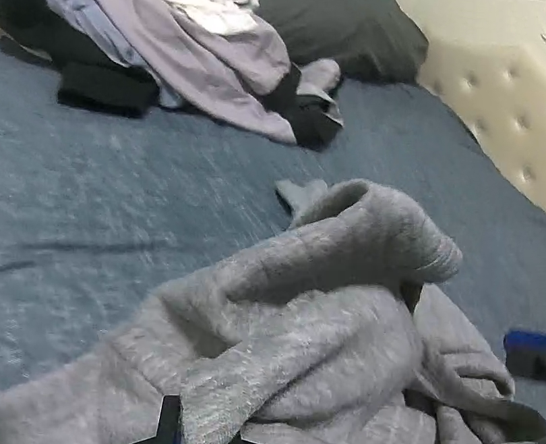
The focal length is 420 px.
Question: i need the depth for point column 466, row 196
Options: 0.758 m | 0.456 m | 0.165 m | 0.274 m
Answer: 0.758 m

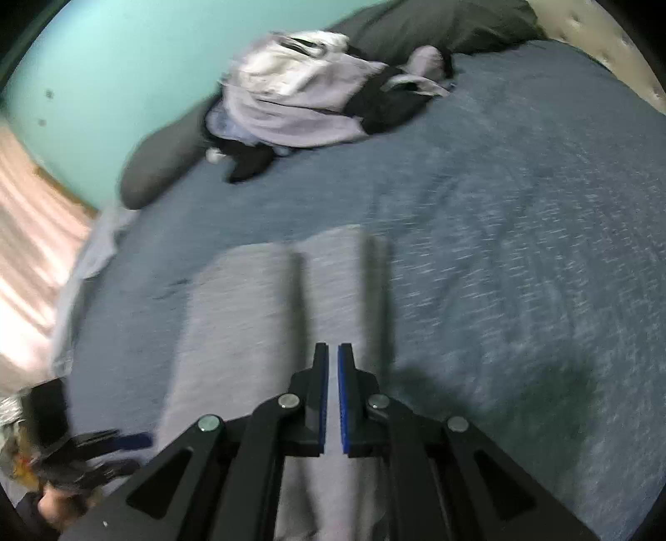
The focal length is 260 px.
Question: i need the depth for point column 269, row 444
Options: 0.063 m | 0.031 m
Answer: 0.063 m

